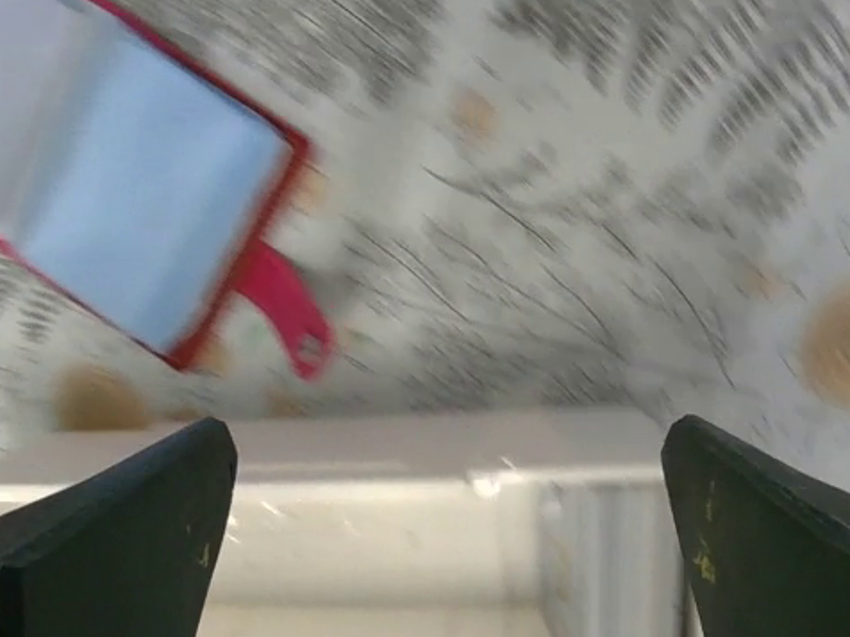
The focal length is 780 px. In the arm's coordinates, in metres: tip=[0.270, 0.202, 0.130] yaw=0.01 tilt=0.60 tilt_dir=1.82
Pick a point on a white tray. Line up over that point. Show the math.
White tray: at (374, 632)
Where the gripper would land: (510, 284)
Offset right in the image ~ -0.051 m
Offset up in the image ~ -0.140 m
Image right, in the arm's axes = (cos(yaw), sin(yaw)) = (cos(0.01), sin(0.01)) = (1.000, 0.010)
Image up, in the arm's axes = (-sin(yaw), cos(yaw)) = (-0.010, 1.000)
Move = offset right * image right + offset up * image up = -0.051 * (1.000, 0.010) + (-0.140) * (-0.010, 1.000) = (-0.050, -0.141) m
Target = tip + move = (0.270, 0.202) + (-0.050, -0.141) = (0.220, 0.061) m
Length of the move = sqrt((-0.050)**2 + (-0.141)**2) = 0.150 m
Lined up already (within 0.02 m)? 0.150 >= 0.02, so no
